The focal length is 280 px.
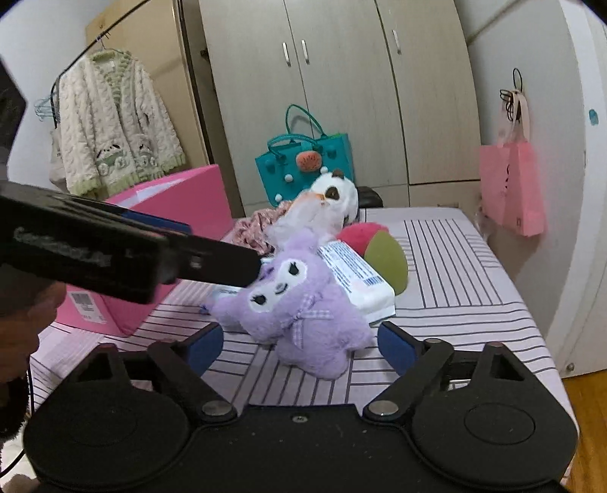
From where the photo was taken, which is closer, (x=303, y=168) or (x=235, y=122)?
(x=303, y=168)

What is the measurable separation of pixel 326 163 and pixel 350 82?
372 millimetres

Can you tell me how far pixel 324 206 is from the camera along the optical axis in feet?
0.974

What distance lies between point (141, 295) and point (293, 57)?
44.66 inches

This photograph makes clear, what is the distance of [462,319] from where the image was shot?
7.39 inches

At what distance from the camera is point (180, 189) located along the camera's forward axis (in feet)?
1.090

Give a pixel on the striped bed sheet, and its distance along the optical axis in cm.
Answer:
(455, 273), 24.2 cm

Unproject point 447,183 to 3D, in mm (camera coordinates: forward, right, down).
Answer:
(1034, 624, -331)

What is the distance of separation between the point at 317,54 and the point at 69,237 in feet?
3.718

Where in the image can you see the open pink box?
(175, 212)

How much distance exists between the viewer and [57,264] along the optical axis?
0.203 ft

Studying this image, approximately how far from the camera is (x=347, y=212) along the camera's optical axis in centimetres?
36.6

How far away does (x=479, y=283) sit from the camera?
0.723ft

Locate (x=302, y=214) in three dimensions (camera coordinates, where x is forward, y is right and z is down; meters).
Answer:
(0.293, 0.005, -0.050)

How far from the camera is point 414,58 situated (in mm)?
814

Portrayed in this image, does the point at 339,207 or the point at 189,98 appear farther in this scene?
the point at 189,98

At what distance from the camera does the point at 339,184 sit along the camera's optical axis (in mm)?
359

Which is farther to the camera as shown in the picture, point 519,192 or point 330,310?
point 519,192

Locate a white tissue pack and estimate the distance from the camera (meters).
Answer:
(356, 276), 0.217 meters

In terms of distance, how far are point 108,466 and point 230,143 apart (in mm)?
1193
